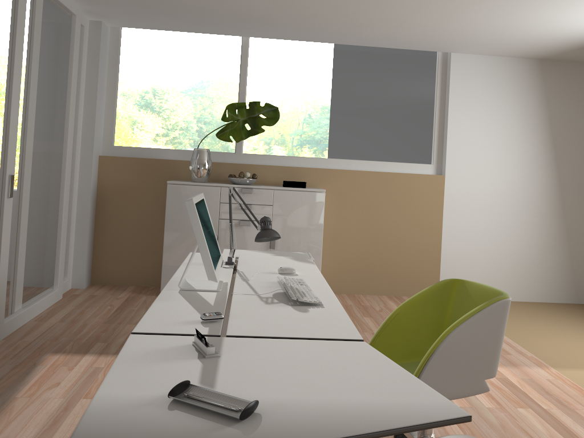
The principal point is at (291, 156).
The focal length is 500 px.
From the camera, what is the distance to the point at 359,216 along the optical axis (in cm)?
529

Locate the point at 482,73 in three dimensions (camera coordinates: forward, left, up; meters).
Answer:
(5.43, -2.06, 0.90)

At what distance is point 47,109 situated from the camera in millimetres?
4004

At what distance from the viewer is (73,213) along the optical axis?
15.8ft

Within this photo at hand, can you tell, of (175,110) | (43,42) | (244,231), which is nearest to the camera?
(43,42)

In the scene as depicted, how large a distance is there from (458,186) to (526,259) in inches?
42.9

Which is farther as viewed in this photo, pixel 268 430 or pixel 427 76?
pixel 427 76

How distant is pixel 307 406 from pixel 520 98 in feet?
16.5

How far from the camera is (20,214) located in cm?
364

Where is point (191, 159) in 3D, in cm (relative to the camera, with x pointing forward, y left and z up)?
(489, 98, -3)

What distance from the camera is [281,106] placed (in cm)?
536

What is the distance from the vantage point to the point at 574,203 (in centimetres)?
548

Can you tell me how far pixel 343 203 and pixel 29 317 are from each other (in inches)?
119

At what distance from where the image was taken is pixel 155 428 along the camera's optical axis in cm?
110

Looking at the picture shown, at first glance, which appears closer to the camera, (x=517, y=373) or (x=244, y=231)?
(x=517, y=373)

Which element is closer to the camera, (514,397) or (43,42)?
(514,397)

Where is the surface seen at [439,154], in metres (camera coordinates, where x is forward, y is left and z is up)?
(5.46, -1.60, 0.02)

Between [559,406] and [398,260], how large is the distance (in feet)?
8.16

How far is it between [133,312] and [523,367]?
9.94 feet

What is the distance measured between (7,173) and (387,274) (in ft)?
12.1

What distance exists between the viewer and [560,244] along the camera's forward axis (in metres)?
5.46

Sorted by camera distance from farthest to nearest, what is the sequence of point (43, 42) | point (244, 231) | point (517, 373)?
point (244, 231) > point (43, 42) > point (517, 373)

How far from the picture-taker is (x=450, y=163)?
5374mm
